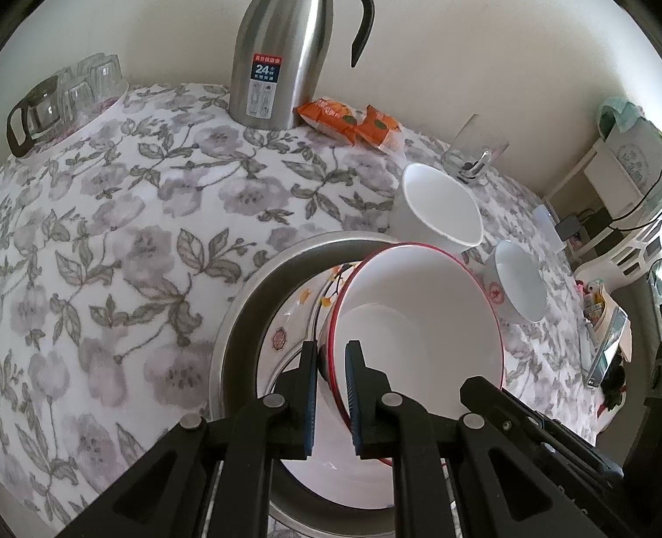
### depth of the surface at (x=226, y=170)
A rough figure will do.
28 centimetres

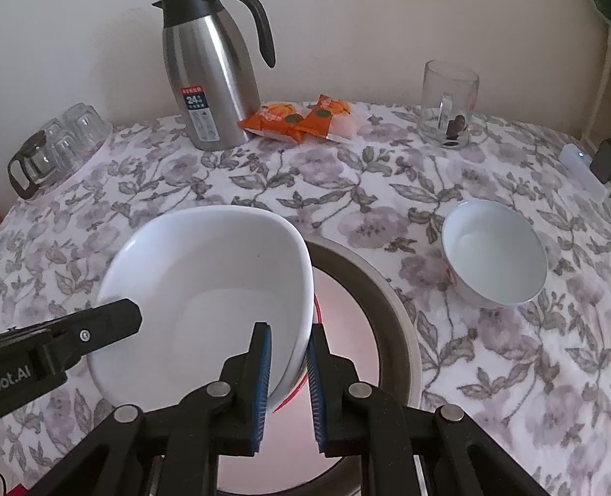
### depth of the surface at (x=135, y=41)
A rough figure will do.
43 centimetres

